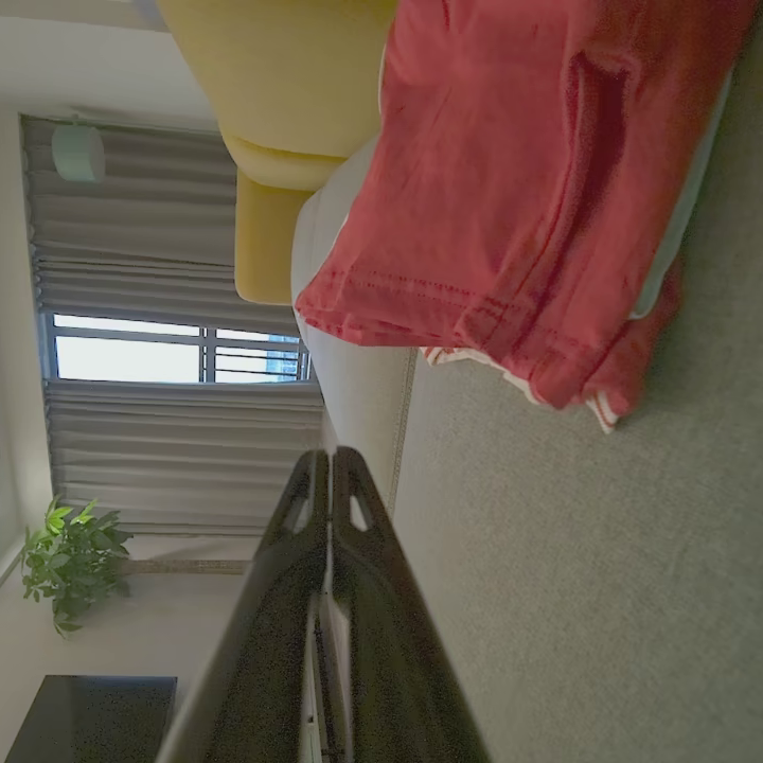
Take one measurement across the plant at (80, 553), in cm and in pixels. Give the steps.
True size: about 70.3 cm
Edge pixels: (25, 591), (117, 529)
Apparent size = sqrt((117 - 25)^2 + (591 - 529)^2) = 111 px
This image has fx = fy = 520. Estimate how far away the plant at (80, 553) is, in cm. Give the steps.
Distance = focal length * true size / apparent size = 520 * 70.3 / 111 = 329.3 cm
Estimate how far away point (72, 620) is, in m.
3.264
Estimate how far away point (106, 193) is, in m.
3.335
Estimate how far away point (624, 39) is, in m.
0.120
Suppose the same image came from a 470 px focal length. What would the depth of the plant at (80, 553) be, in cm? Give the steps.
Distance = focal length * true size / apparent size = 470 * 70.3 / 111 = 297.7 cm
